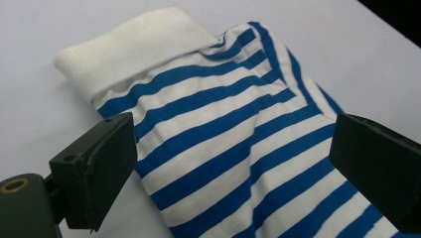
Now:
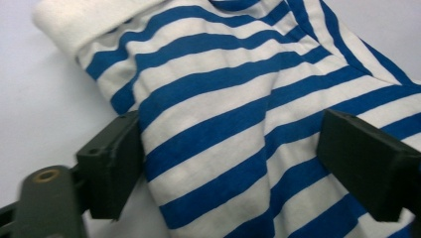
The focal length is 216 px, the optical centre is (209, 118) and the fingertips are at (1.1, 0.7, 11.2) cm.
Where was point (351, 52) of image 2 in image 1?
[309, 94]
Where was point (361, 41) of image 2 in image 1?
[316, 84]
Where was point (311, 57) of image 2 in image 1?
[281, 97]
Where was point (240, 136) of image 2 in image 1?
[230, 171]
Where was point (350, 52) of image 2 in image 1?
[308, 94]
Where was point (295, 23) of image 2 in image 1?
[270, 68]
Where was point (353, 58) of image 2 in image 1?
[311, 99]
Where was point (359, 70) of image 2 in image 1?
[315, 110]
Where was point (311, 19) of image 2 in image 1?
[281, 66]
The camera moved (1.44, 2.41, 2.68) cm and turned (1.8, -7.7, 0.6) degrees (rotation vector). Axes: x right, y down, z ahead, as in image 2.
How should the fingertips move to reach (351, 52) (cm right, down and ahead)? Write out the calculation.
Same point in image 1: (309, 94)
Lens distortion: small
Corrected for the turn = (309, 94) rotated by (-1.8, 7.7, -0.6) degrees = (346, 98)
Shift in y = 98 - 52 = 46 px
Pixels from centre = 98 - 118 = -20 px
Depth = (focal length * move down - pixels from centre * move ahead) / shift = (216 * 2.41 - (-20) * 2.68) / 46 = (520.56 - (-53.6)) / 46 = 574.16 / 46 = 12.5 cm
Right of the camera: about 8.4 cm
Down from the camera: about -3.9 cm
Offset = (right, down, depth) - fingertips = (8.4, -3.9, 12.5) - (1.1, 0.7, 11.2) = (7.3, -4.6, 1.3) cm
Would closing now pinch that exact spot? no
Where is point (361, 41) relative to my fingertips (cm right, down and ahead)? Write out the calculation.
Same point in image 1: (316, 84)
Lens distortion: small
Corrected for the turn = (316, 84) rotated by (-1.8, 7.7, -0.6) degrees = (354, 87)
Shift in y = 87 - 41 = 46 px
Pixels from centre = 87 - 118 = -31 px
Depth = (focal length * move down - pixels from centre * move ahead) / shift = (216 * 2.41 - (-31) * 2.68) / 46 = (520.56 - (-83.08)) / 46 = 603.64 / 46 = 13.1 cm
Right of the camera: about 9.4 cm
Down from the camera: about -4.8 cm
Offset = (right, down, depth) - fingertips = (9.4, -4.8, 13.1) - (1.1, 0.7, 11.2) = (8.3, -5.5, 1.9) cm
Would closing now pinch that exact spot? no
